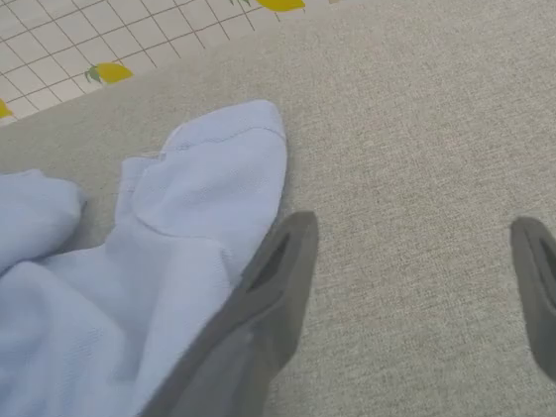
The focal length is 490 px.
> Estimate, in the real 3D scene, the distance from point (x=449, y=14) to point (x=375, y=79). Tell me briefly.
Around 7.7 cm, point to point.
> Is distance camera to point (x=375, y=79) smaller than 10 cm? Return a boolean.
false
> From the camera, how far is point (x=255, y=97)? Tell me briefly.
That's 31.9 cm.
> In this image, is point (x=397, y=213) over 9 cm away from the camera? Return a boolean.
true
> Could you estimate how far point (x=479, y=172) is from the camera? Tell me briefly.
I'd estimate 20.7 cm.
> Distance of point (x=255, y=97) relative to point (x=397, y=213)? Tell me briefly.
I get 14.5 cm.
